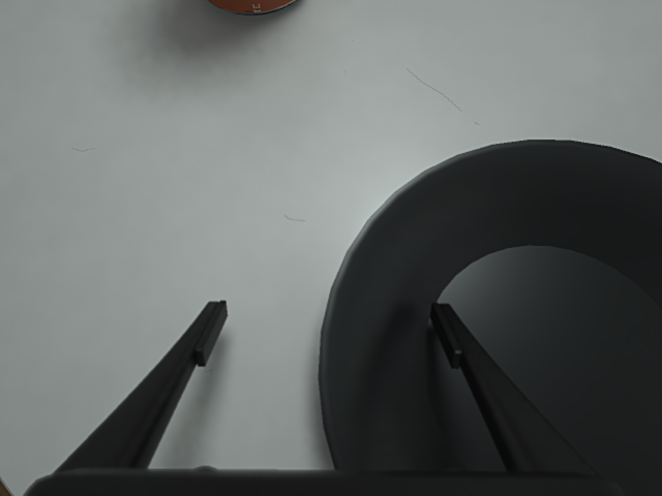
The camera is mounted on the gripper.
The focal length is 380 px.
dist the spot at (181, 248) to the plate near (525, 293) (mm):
137
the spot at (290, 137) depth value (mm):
176
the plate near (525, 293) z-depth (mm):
143
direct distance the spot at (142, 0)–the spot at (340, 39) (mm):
114
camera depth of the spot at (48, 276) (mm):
158
